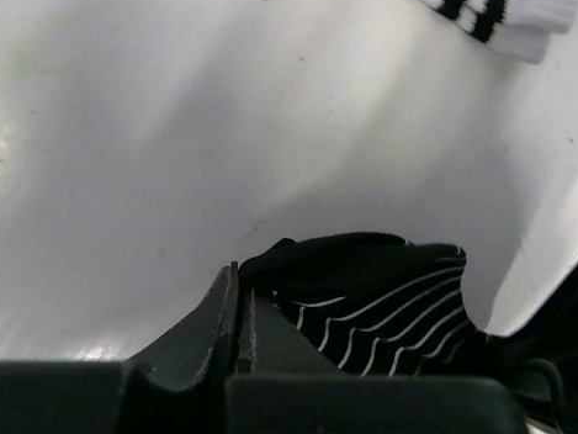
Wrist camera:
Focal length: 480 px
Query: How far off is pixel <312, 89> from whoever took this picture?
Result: The camera is 0.167 metres from pixel <312, 89>.
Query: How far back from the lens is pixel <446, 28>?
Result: I'd estimate 0.188 metres.
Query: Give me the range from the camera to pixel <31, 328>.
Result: Approximately 0.141 metres.
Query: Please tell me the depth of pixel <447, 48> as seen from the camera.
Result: The camera is 0.190 metres from pixel <447, 48>.
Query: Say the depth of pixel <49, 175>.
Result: 0.135 metres, roughly.
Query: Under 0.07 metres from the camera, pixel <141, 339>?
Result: No
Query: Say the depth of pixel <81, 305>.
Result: 0.146 metres from the camera.
